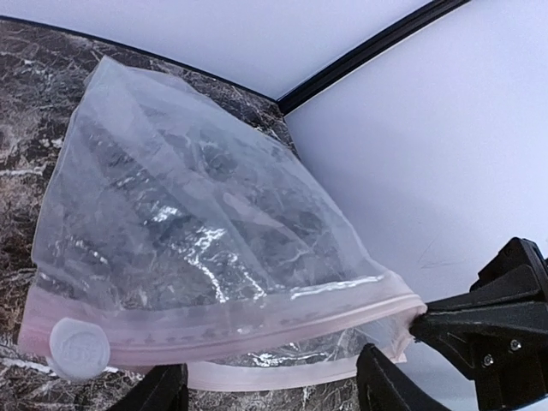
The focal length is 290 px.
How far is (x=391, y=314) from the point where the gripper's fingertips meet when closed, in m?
0.059

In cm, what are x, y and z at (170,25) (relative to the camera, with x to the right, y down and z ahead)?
(-14.1, -26.7, 36.1)

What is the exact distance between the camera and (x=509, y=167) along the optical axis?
408 millimetres

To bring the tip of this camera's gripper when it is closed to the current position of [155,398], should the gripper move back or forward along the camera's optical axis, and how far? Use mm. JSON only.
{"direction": "back", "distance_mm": 29}

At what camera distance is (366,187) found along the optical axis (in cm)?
58.6

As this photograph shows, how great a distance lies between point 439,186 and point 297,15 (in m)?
0.404

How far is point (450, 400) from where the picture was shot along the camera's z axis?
45.0 cm

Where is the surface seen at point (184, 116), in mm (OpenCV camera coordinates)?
(-104, -115, 351)

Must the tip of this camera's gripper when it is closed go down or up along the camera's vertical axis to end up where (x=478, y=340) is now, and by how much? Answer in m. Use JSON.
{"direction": "down", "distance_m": 0.022}

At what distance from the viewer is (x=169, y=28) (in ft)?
1.198

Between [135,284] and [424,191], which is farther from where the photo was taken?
[424,191]

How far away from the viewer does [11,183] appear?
0.177 metres

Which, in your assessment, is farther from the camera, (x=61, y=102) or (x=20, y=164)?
(x=61, y=102)

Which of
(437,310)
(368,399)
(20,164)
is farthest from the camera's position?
(20,164)

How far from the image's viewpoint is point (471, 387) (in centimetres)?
42.7

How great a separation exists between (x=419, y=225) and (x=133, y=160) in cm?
50.4

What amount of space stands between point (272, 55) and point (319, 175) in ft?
0.921

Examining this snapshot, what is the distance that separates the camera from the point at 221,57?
46.6 centimetres

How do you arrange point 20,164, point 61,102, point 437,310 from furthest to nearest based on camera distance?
point 61,102
point 20,164
point 437,310

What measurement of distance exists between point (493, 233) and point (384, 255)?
230 millimetres

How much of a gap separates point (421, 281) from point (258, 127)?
1.416 feet

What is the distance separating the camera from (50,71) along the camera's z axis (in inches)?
9.23

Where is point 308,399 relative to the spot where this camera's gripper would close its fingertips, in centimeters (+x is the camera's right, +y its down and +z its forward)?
(5.2, 19.7, 23.2)

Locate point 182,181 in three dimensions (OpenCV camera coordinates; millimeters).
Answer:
(-88, -27, 300)

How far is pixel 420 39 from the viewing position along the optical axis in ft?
1.617

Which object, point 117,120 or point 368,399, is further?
point 117,120

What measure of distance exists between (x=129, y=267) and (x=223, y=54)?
39.7 centimetres
